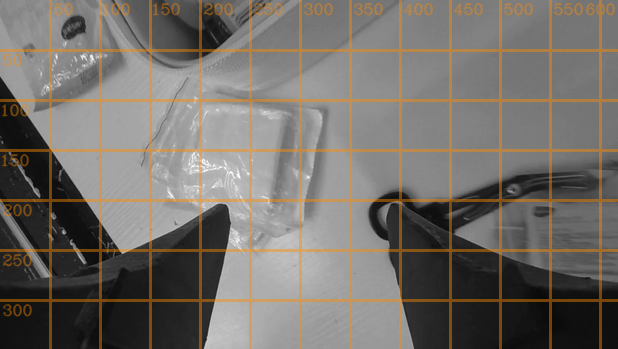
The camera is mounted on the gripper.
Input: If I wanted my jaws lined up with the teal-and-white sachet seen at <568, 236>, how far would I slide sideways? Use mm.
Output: right: 149
